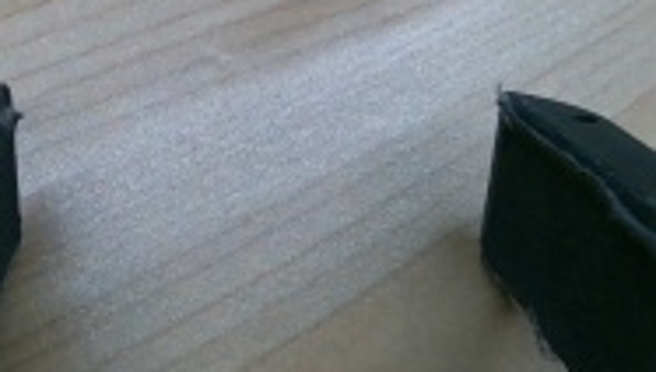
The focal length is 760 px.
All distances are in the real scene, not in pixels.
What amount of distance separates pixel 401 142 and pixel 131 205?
1.62 inches

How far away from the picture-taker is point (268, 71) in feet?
0.390

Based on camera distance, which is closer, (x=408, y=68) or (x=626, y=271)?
(x=626, y=271)

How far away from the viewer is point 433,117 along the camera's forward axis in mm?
121

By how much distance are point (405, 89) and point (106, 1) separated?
0.050m

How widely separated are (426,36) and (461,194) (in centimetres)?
2.8

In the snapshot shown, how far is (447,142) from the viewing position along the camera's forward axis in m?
0.119

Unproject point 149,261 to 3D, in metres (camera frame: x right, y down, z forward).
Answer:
(-0.024, 0.010, 0.103)

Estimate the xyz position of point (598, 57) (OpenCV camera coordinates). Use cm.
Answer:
(4.2, -2.1, 13.1)

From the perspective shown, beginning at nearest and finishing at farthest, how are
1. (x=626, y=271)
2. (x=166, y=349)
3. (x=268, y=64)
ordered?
(x=626, y=271), (x=166, y=349), (x=268, y=64)

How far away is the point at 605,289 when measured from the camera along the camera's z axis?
0.254 feet

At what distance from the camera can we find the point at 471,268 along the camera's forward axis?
0.112 metres

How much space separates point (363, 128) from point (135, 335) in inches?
1.79

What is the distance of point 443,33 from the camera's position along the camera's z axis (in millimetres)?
128

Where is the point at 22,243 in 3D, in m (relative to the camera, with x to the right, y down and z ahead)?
(-0.042, 0.008, 0.101)

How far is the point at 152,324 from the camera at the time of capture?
0.328ft

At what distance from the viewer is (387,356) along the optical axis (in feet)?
0.343

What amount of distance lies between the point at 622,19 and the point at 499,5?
0.020 m

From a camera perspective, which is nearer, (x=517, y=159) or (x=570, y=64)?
(x=517, y=159)

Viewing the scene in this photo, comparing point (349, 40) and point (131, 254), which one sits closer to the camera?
point (131, 254)

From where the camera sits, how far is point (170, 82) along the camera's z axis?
0.377 ft

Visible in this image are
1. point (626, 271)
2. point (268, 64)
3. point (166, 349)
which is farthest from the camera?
point (268, 64)
